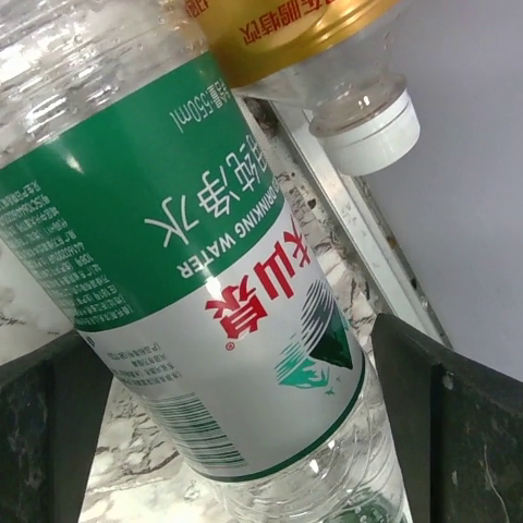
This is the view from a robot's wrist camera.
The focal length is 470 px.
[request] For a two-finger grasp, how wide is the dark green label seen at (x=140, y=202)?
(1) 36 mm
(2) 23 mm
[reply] 1
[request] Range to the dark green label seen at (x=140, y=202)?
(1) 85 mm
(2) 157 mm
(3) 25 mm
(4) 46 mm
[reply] 1
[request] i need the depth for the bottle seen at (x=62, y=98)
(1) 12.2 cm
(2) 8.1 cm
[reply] 2
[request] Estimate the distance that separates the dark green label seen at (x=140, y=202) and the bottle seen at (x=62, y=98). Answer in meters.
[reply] 0.022 m
